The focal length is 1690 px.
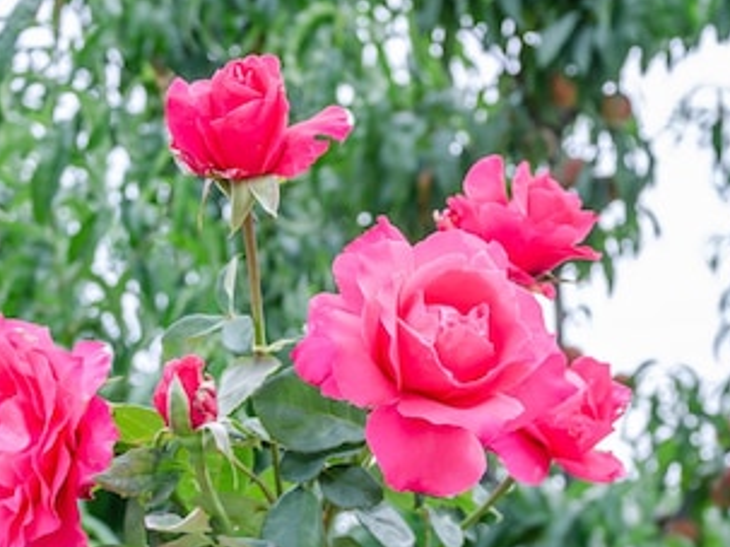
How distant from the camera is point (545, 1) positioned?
213 centimetres

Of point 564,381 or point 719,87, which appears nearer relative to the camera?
point 564,381

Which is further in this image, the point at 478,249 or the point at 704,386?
the point at 704,386

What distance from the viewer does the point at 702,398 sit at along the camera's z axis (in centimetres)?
232

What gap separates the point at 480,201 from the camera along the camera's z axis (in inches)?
31.7

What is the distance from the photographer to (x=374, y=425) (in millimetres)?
652

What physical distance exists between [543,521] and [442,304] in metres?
1.44

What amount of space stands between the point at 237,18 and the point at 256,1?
0.03m

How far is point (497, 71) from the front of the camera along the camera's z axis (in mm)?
2229

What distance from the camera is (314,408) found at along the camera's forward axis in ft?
2.37

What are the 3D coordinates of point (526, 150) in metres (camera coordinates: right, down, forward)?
(0.20, -0.15, 2.08)

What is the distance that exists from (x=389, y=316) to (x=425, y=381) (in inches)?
1.1

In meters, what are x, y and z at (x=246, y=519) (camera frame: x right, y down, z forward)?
(-0.05, 0.11, 0.76)

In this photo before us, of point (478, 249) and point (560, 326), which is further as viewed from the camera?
point (560, 326)

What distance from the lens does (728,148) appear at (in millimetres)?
2295

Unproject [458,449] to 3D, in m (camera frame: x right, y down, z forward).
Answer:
(0.04, 0.07, 0.65)

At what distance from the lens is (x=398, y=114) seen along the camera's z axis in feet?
6.61

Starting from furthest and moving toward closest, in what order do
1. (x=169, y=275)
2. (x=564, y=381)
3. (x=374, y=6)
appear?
(x=374, y=6) > (x=169, y=275) > (x=564, y=381)

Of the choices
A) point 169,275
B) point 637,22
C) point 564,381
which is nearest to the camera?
point 564,381

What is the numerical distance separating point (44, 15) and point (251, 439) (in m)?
1.11

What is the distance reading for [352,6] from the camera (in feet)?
6.97

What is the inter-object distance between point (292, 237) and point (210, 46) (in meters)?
0.27

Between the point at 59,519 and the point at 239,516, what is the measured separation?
9 centimetres
